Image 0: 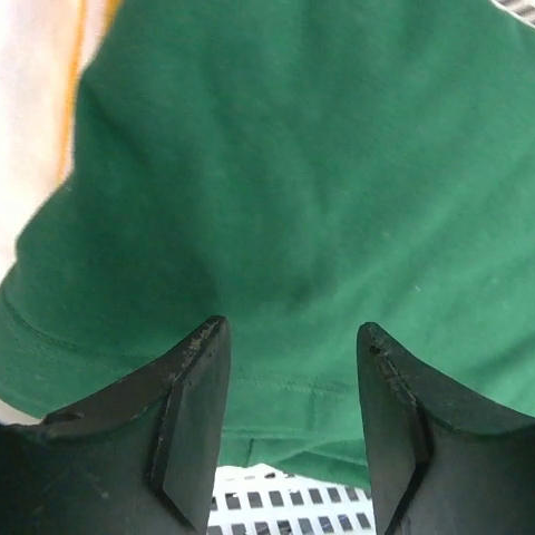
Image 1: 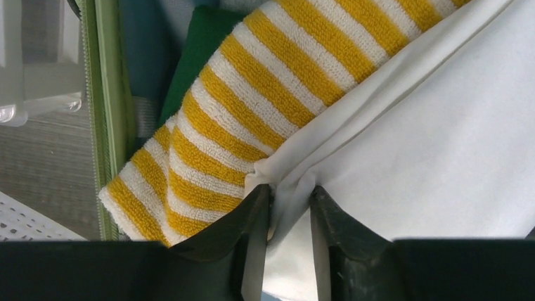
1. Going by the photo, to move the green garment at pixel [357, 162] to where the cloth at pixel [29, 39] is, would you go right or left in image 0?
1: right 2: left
2
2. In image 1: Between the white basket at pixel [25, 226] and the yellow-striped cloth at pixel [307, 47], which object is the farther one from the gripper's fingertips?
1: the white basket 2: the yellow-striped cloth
1
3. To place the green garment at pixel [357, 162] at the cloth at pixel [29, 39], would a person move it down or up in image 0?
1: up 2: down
1
